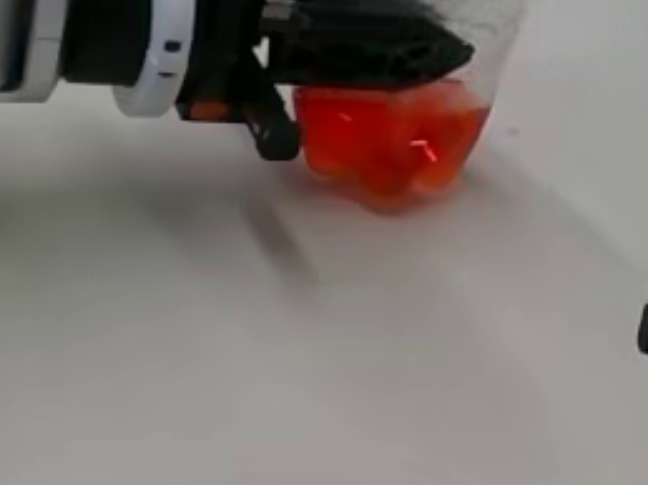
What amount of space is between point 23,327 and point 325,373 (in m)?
0.091

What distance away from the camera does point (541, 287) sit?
1.149 feet

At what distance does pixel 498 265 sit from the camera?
355 millimetres

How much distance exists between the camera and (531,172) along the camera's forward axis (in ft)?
1.330

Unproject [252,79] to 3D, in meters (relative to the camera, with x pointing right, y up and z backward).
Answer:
(-0.024, 0.053, -0.325)

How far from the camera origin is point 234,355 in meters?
0.297

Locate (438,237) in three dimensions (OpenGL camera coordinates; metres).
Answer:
(0.040, 0.002, -0.360)

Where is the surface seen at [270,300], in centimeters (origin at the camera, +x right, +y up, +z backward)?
(-1.8, -1.9, -31.9)

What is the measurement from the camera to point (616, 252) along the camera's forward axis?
14.74 inches

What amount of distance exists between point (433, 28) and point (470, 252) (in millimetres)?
80

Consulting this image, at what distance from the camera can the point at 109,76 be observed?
12.18 inches

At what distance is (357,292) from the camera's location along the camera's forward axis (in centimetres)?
32.9

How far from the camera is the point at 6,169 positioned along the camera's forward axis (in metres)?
0.344

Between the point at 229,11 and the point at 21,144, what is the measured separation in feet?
0.343

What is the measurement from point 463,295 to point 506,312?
15 mm

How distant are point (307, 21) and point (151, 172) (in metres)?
0.084

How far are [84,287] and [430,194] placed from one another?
5.55 inches

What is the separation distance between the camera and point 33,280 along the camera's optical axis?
11.97 inches
